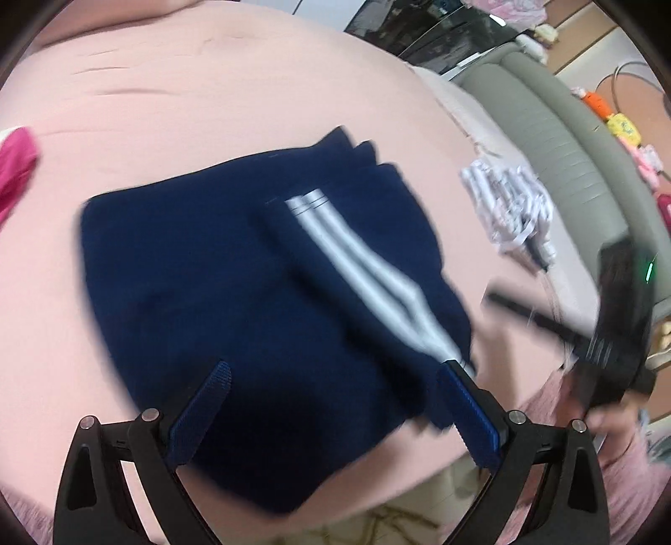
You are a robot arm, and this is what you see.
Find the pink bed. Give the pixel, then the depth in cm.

x=209, y=97, 21.2 cm

